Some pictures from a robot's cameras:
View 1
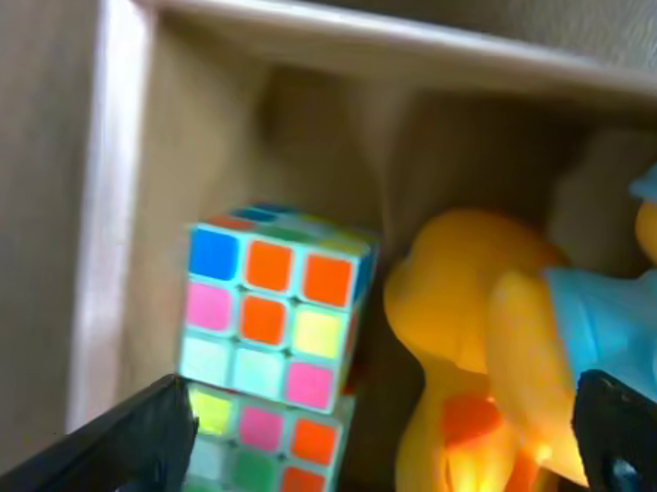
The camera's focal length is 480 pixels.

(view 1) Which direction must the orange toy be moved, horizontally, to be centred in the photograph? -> Left.
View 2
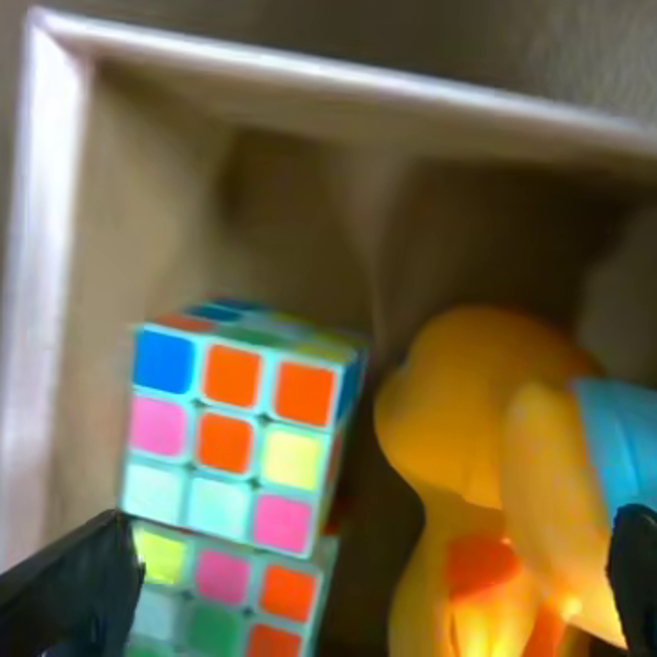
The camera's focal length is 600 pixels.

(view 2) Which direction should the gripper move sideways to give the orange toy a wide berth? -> Left.
